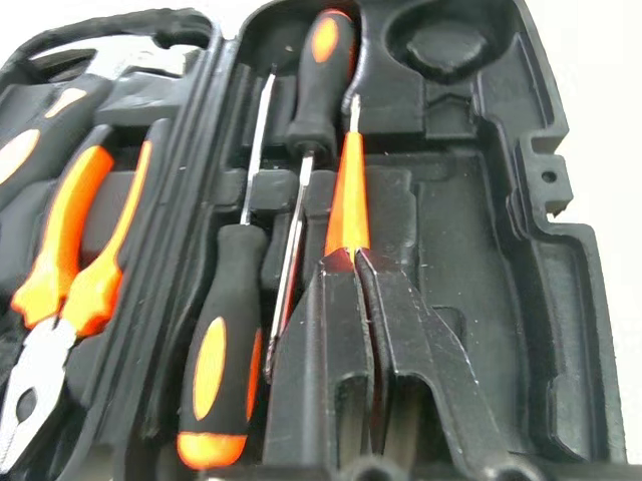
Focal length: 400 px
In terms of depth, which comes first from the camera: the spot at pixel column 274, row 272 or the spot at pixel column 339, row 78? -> The spot at pixel column 274, row 272
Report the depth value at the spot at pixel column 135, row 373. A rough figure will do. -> 13 centimetres
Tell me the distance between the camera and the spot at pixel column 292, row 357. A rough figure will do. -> 7 centimetres
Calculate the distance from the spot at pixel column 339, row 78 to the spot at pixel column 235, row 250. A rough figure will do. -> 9 centimetres
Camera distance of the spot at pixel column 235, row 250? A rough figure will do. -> 14 centimetres
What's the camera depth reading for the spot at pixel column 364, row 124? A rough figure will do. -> 17 centimetres
